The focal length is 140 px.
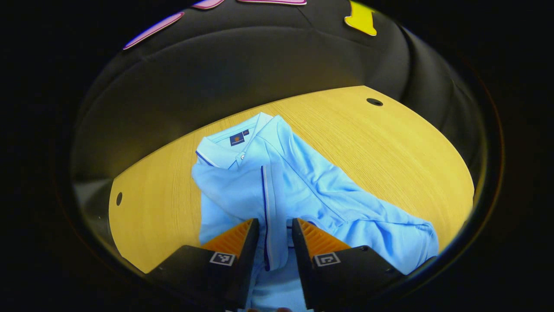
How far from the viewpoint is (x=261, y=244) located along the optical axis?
122mm

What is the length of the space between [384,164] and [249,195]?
0.21 m

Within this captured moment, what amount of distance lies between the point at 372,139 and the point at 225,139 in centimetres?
29.1

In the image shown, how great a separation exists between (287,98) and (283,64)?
4.60 inches

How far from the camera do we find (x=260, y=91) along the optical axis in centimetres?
28.5

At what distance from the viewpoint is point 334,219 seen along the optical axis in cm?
12.8

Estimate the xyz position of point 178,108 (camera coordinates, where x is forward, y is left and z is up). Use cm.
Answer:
(22.7, 21.0, 12.4)

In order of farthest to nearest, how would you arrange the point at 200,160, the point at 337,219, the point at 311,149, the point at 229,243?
the point at 200,160 > the point at 311,149 > the point at 337,219 > the point at 229,243

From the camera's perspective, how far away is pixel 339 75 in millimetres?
307

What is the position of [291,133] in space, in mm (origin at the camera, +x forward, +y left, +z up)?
(231, -26, 49)

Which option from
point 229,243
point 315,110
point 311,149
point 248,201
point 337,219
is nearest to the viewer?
point 229,243

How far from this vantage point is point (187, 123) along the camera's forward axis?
0.28 meters

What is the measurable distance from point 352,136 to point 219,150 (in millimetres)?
251

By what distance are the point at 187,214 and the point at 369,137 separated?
1.121ft

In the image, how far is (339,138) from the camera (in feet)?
0.73

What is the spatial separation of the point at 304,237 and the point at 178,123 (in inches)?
13.79

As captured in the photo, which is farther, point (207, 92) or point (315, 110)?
point (315, 110)

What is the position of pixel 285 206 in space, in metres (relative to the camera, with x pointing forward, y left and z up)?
(0.150, -0.010, -0.061)

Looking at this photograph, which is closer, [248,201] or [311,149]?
[248,201]

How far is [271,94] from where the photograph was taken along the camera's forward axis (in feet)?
1.01

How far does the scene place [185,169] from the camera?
0.755 ft

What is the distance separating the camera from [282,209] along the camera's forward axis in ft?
0.48
